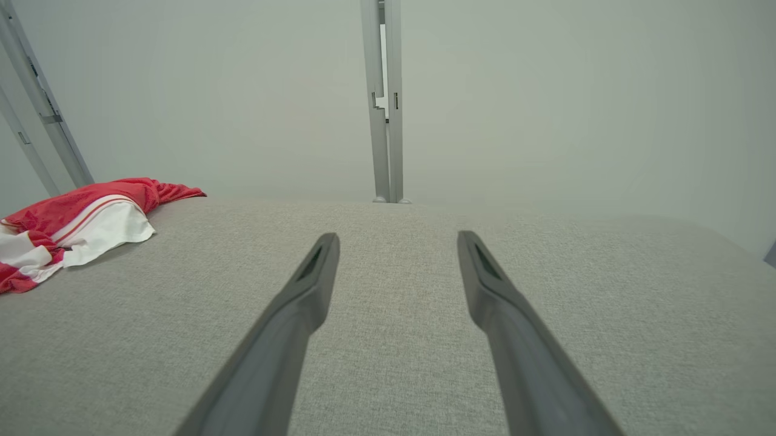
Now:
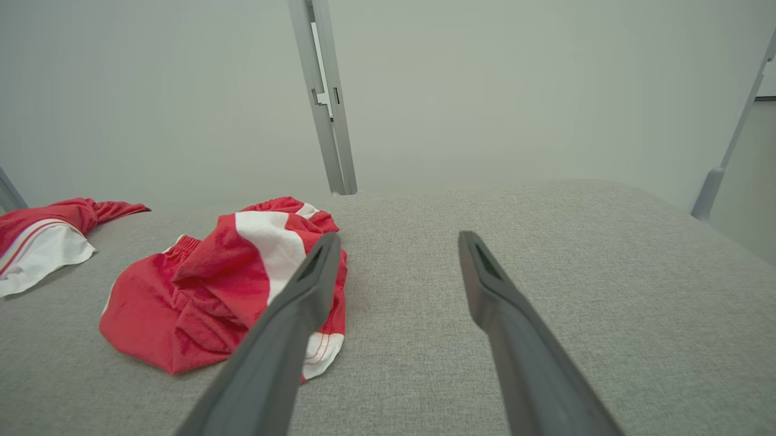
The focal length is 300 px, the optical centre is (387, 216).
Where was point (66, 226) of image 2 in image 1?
[131, 204]
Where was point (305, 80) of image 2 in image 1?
[367, 83]
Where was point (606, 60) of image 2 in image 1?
[692, 89]
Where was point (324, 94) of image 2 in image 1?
[383, 98]
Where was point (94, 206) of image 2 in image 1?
[158, 187]
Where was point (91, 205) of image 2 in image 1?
[156, 186]
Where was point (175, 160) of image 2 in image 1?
[231, 149]
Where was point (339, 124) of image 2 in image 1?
[394, 129]
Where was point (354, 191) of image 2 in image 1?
[399, 199]
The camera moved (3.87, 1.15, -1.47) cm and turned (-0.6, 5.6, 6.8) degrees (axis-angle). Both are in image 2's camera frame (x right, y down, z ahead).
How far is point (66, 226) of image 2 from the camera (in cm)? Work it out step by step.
In image 1: (131, 204)
Lens distortion: too large to triangulate
Depth ≈ 38.5 cm
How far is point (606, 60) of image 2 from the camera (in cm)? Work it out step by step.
In image 1: (692, 89)
Lens distortion: too large to triangulate
Depth ≈ 63.1 cm
